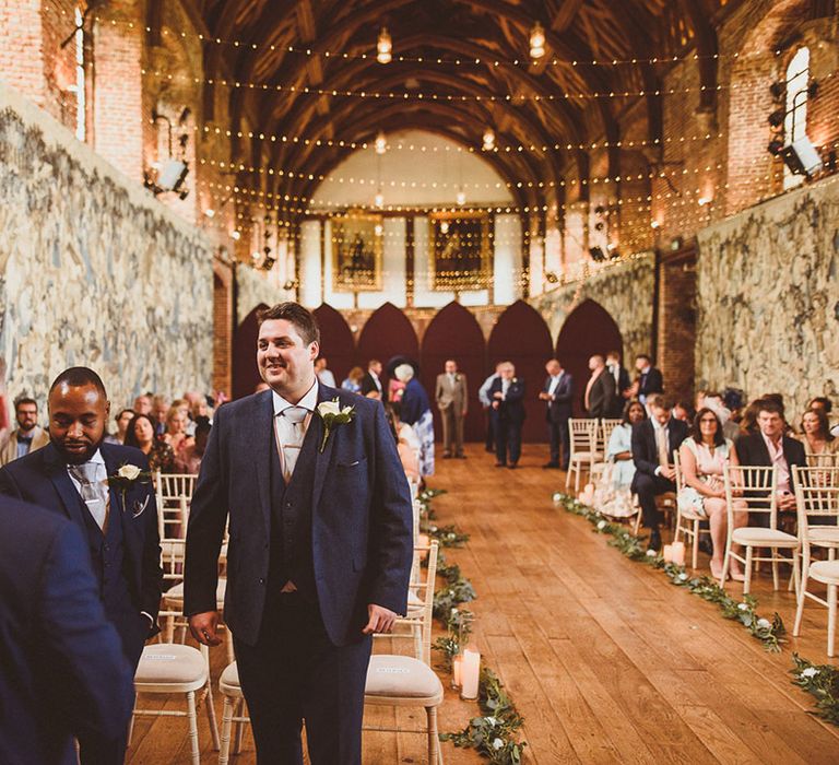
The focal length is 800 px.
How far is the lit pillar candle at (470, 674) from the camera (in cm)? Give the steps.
Edges: (471, 649), (467, 700)
Physical size ~ 22.6 cm
Size in pixels = sqrt((471 - 467)**2 + (700 - 649)**2) = 51 px
Distance = focal length * physical size / size in pixels = 800 * 22.6 / 51 = 354.5 cm
